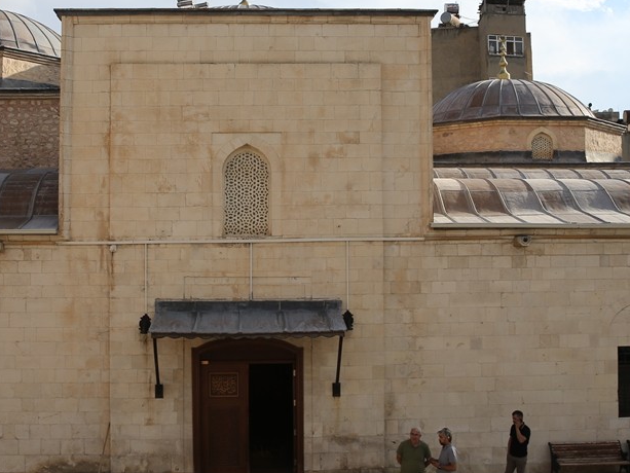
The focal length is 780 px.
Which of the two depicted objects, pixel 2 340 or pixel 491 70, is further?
pixel 491 70

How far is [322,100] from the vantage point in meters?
12.3

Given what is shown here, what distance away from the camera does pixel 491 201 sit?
13823 mm

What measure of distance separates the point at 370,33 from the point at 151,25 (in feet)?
11.5

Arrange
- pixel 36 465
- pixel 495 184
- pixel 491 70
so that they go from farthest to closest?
pixel 491 70, pixel 495 184, pixel 36 465

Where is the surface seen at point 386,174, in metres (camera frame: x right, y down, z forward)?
(1.13, -0.99, 12.41)

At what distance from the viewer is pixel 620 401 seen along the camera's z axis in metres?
12.9

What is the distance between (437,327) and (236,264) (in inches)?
129

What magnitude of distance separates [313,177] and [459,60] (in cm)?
2544

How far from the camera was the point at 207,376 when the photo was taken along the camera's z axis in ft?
40.2

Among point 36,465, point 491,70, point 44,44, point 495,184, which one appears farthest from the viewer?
point 491,70

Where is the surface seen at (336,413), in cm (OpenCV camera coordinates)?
(32, 271, 1216)

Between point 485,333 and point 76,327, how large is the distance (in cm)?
636

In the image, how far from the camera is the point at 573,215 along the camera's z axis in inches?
533

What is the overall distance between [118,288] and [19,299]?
1.56 metres

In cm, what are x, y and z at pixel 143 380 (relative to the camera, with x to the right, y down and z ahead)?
(-263, 220, 1195)

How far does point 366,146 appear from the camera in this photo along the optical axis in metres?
12.3

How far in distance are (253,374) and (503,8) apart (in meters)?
28.6

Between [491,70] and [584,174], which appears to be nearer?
[584,174]

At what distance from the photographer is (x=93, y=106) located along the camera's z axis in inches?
474

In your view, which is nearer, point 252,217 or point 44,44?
point 252,217

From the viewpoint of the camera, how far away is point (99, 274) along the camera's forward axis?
1198cm

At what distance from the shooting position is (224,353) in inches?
481
